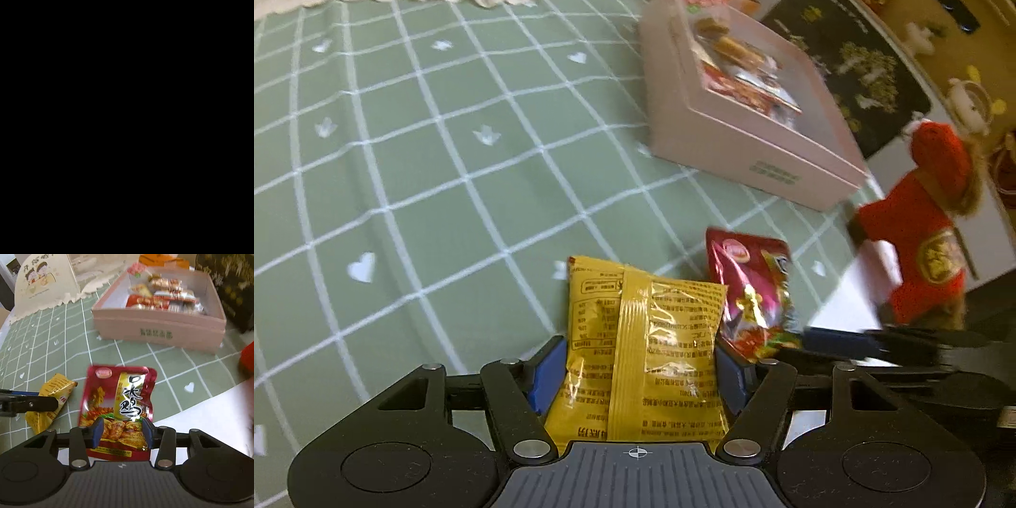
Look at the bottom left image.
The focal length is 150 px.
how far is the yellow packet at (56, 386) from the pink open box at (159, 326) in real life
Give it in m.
0.16 m
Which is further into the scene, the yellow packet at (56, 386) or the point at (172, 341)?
the point at (172, 341)
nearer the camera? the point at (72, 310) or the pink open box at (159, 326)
the pink open box at (159, 326)
